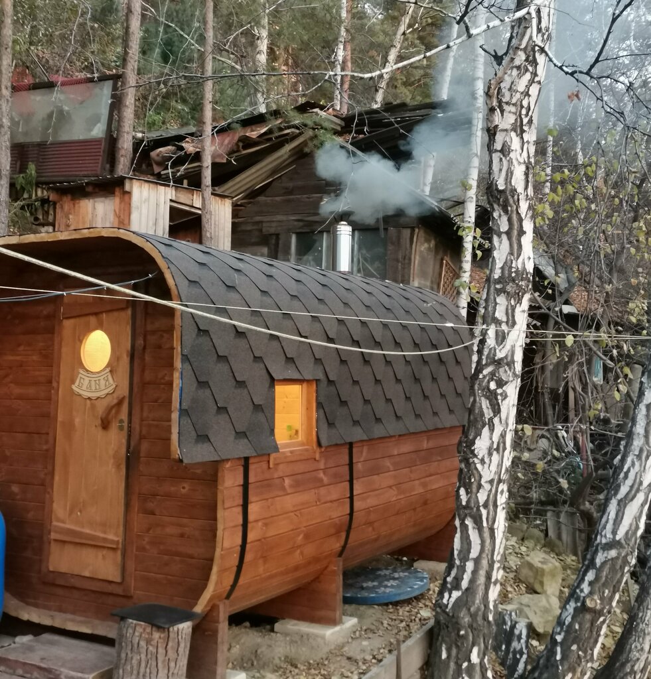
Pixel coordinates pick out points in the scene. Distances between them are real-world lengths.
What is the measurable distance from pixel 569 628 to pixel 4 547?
4.19m

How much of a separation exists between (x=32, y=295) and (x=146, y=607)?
255 cm

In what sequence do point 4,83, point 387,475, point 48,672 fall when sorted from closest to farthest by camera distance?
point 48,672 → point 387,475 → point 4,83

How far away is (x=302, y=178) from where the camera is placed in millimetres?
11539

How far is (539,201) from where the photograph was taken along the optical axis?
446 inches

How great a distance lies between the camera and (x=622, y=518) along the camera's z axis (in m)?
5.57

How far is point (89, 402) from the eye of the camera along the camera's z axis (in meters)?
5.29

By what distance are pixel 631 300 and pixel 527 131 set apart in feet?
17.7

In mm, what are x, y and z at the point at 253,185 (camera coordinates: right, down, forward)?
(-1155, -2486, 11953)

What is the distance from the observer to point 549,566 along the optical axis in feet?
25.4

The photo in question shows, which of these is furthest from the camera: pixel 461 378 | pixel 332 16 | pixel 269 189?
pixel 332 16

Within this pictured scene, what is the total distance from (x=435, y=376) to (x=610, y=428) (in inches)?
147

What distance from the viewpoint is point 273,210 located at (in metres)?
11.6

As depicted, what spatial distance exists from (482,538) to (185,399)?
242 cm

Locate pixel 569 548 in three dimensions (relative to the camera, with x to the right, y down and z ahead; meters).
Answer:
(2.99, 2.57, 9.12)

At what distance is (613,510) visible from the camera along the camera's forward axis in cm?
562

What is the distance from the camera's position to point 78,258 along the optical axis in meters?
5.52

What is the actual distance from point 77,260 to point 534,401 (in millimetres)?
9868

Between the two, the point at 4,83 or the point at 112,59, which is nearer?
the point at 4,83

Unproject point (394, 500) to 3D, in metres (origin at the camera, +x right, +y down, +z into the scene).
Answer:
(0.61, 1.41, 6.51)

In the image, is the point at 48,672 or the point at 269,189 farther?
the point at 269,189

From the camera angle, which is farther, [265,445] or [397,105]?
[397,105]

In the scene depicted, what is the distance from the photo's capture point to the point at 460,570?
5.30 m
